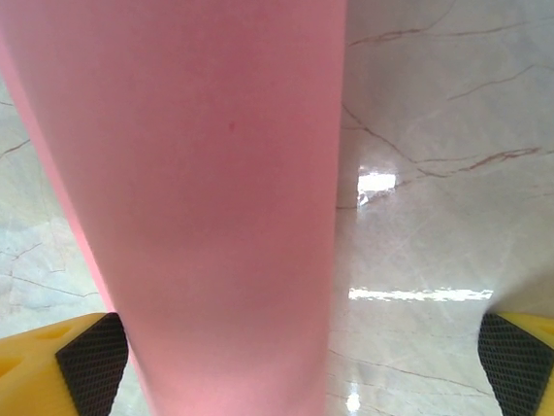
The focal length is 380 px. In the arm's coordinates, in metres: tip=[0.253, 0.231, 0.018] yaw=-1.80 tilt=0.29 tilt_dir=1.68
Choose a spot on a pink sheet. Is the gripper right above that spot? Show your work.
Pink sheet: pixel (173, 78)
Going straight down, the gripper lands at: (311, 305)
Gap right in the picture ≈ -0.027 m
Gap up in the picture ≈ 0.058 m
Picture right, in the arm's axes = (cos(yaw), sin(yaw)) = (cos(-1.80), sin(-1.80)) = (-0.227, -0.974)
Picture up, in the arm's axes = (-sin(yaw), cos(yaw)) = (0.974, -0.227)
Move = gap right · picture right + gap up · picture up = -0.027 · (-0.227, -0.974) + 0.058 · (0.974, -0.227) = (0.063, 0.013) m
Goal = tip + move = (0.253, 0.231) + (0.063, 0.013) = (0.316, 0.244) m
Distance to move = √(0.063² + 0.013²) = 0.064 m
Lined up (within 0.02 m)? 0.064 ≥ 0.02, so no
